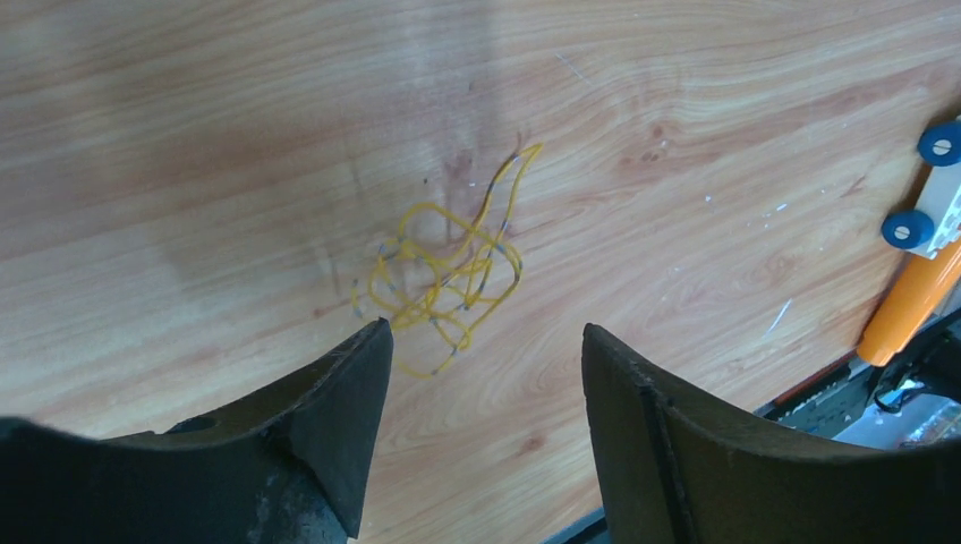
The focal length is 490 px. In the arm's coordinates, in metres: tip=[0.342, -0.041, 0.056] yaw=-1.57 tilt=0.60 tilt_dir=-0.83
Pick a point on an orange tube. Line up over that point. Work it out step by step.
Orange tube: at (929, 277)
Going straight down, the gripper lands at: (431, 271)
Gap right in the image: about 0.423 m
Gap up in the image: about -0.097 m
Image right, in the arm's axes = (cos(yaw), sin(yaw)) = (cos(-1.57), sin(-1.57)) = (0.001, -1.000)
Image up, in the arm's axes = (-sin(yaw), cos(yaw)) = (1.000, 0.001)
Move = gap right * image right + gap up * image up = 0.423 * (0.001, -1.000) + (-0.097) * (1.000, 0.001) = (-0.097, -0.423) m
New position = tip + move = (0.342, -0.041) + (-0.097, -0.423) = (0.245, -0.464) m
Length of the move = sqrt((-0.097)^2 + (-0.423)^2) = 0.434 m
Lined up to begin with (within 0.02 m)? 0.434 >= 0.02, so no
